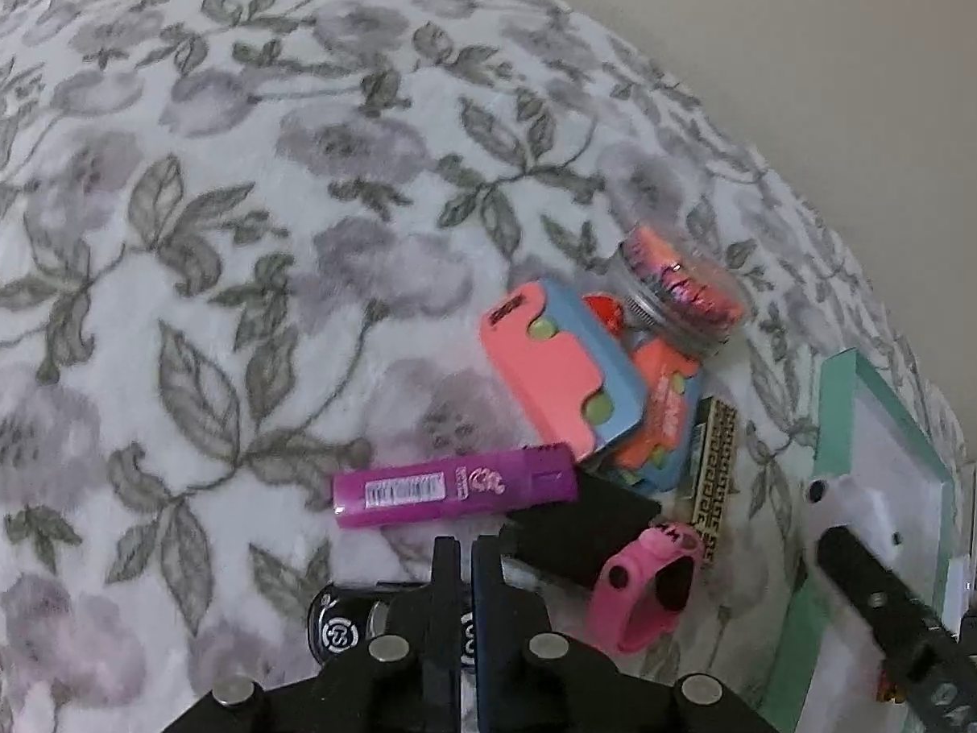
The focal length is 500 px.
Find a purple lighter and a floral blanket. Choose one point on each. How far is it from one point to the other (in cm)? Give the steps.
Purple lighter: pixel (485, 482), depth ≈ 15.5 cm
Floral blanket: pixel (171, 228), depth ≈ 16.8 cm
Difference across the image ≈ 16.1 cm
Depth difference = 16.8 − 15.5 = 1.3 cm
Straight-line distance = √(difference across the image² + depth difference²) = √(16.1² + 1.3²) = 16.2 cm
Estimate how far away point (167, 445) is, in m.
0.152
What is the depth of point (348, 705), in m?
0.063
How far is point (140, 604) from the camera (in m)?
0.135
